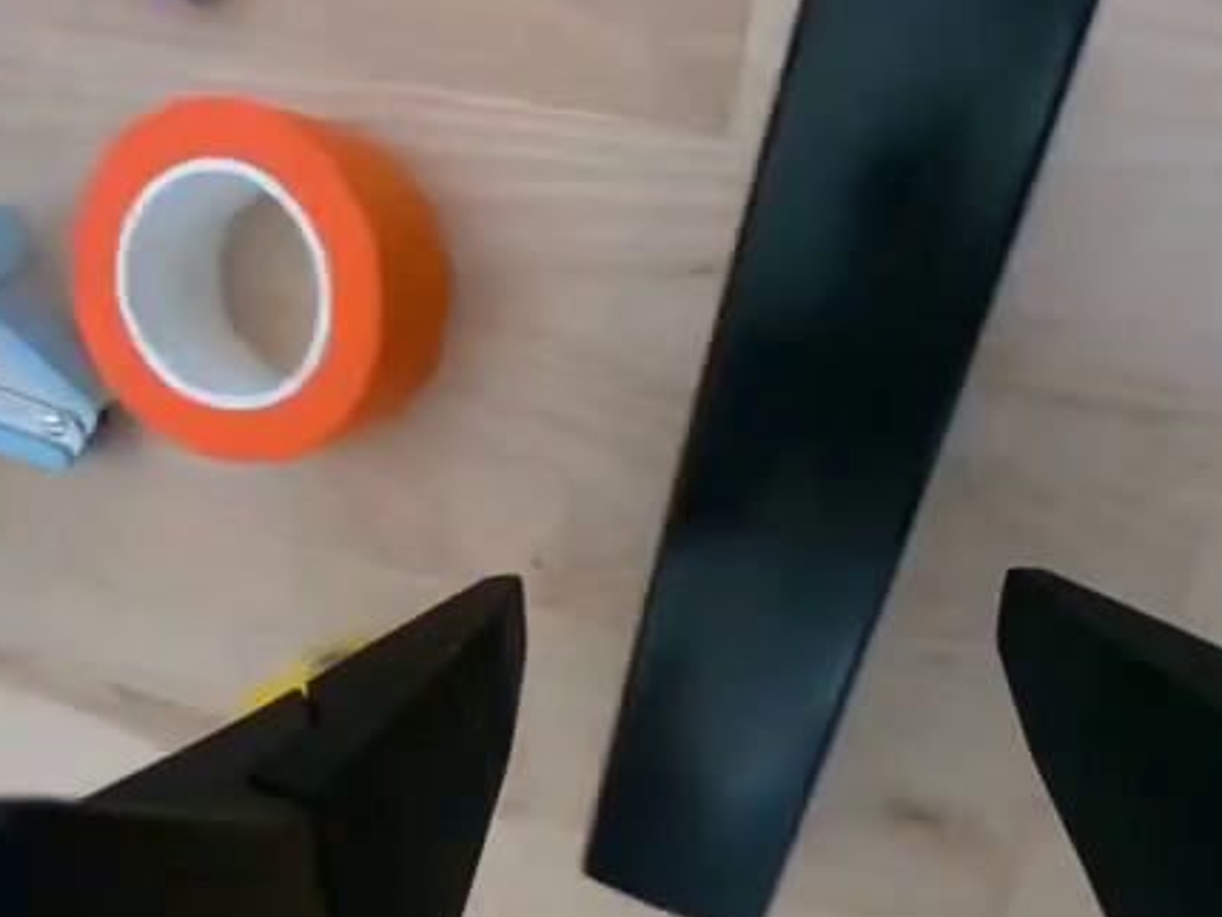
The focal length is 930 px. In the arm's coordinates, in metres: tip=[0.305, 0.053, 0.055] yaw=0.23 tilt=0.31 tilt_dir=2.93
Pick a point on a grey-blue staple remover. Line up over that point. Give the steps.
Grey-blue staple remover: pixel (7, 420)
Where the gripper would land: (777, 578)
Gap right in the picture ~ -0.161 m
Gap up in the picture ~ 0.007 m
Picture right, in the arm's axes = (cos(yaw), sin(yaw)) = (cos(0.23), sin(0.23)) = (0.974, 0.228)
Picture up, in the arm's axes = (-sin(yaw), cos(yaw)) = (-0.228, 0.974)
Move = gap right * picture right + gap up * picture up = -0.161 * (0.974, 0.228) + 0.007 * (-0.228, 0.974) = (-0.158, -0.030) m
New position = tip + move = (0.305, 0.053) + (-0.158, -0.030) = (0.147, 0.023) m
Distance to move = sqrt((-0.158)**2 + (-0.030)**2) = 0.161 m
Lined up before moving (within 0.02 m)? 0.161 >= 0.02, so no
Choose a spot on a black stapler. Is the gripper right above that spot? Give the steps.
Black stapler: pixel (853, 420)
Where the gripper would land: (777, 578)
Gap right in the picture ~ 0.009 m
Gap up in the picture ~ 0.021 m
Picture right, in the arm's axes = (cos(yaw), sin(yaw)) = (cos(0.23), sin(0.23)) = (0.974, 0.228)
Picture up, in the arm's axes = (-sin(yaw), cos(yaw)) = (-0.228, 0.974)
Move = gap right * picture right + gap up * picture up = 0.009 * (0.974, 0.228) + 0.021 * (-0.228, 0.974) = (0.004, 0.023) m
New position = tip + move = (0.305, 0.053) + (0.004, 0.023) = (0.309, 0.076) m
Distance to move = sqrt(0.004**2 + 0.023**2) = 0.023 m
Lined up (within 0.02 m)? 0.023 >= 0.02, so no
